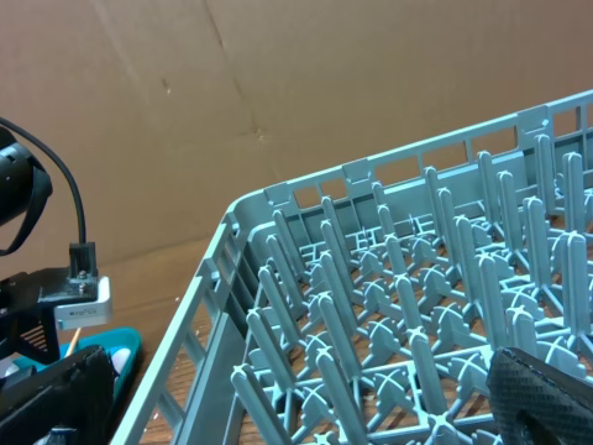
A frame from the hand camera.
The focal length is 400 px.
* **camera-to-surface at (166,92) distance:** 58.3 cm
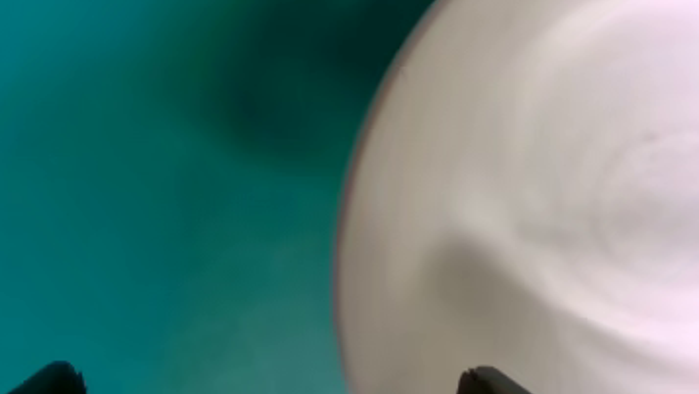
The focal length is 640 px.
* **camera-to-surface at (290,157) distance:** 14.0 cm
